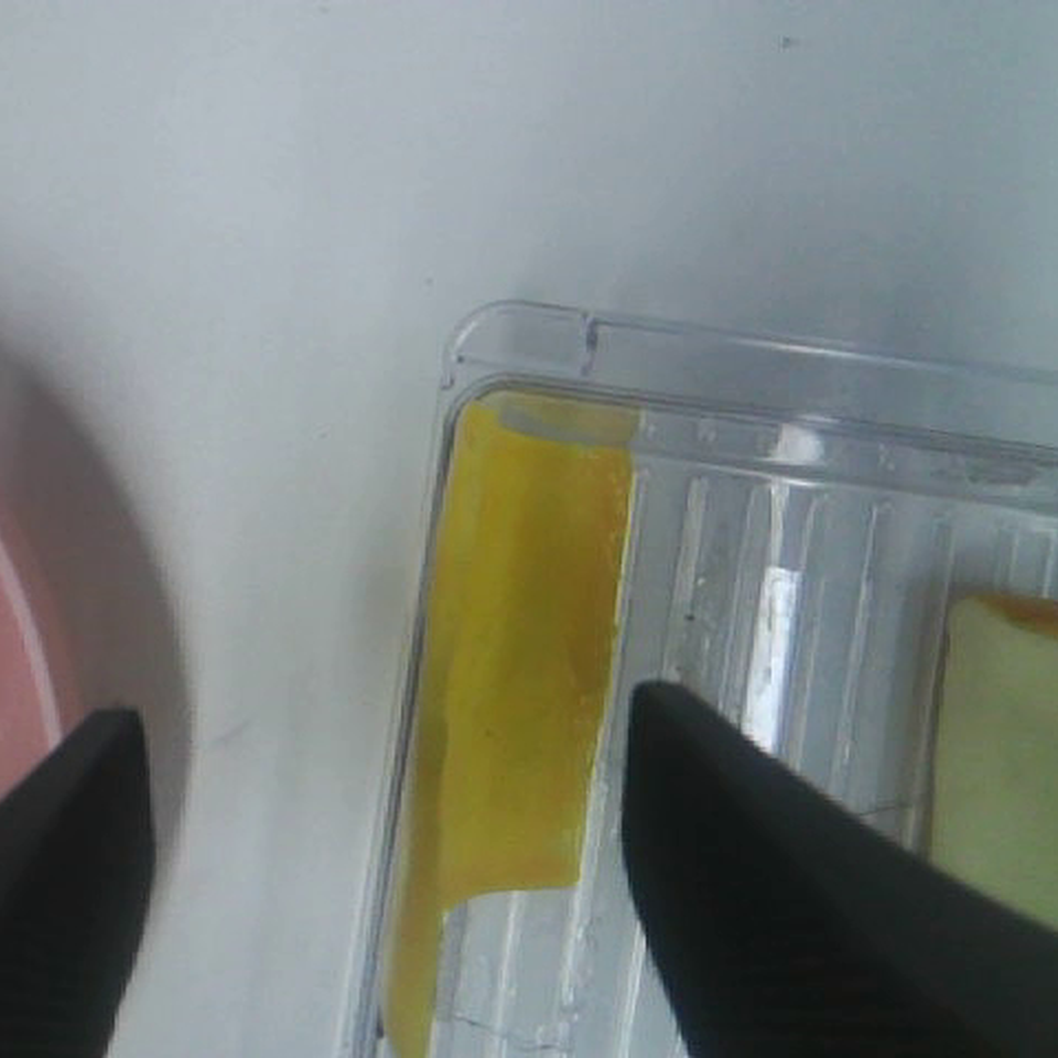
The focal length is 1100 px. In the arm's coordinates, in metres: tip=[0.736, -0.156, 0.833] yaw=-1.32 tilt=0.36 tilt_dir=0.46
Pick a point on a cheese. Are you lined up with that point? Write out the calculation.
Cheese: at (510, 640)
Going straight down, the gripper lands at: (392, 651)
Gap right in the picture ~ 0.020 m
Gap up in the picture ~ 0.004 m
Picture right, in the arm's axes = (cos(yaw), sin(yaw)) = (cos(-1.32), sin(-1.32)) = (0.248, -0.969)
Picture up, in the arm's axes = (-sin(yaw), cos(yaw)) = (0.969, 0.248)
Move = gap right * picture right + gap up * picture up = 0.020 * (0.248, -0.969) + 0.004 * (0.969, 0.248) = (0.009, -0.018) m
Goal = tip + move = (0.736, -0.156) + (0.009, -0.018) = (0.745, -0.174) m
Length of the move = sqrt(0.009**2 + (-0.018)**2) = 0.02012 m
Lined up (within 0.02 m)? 0.02012 >= 0.02, so no
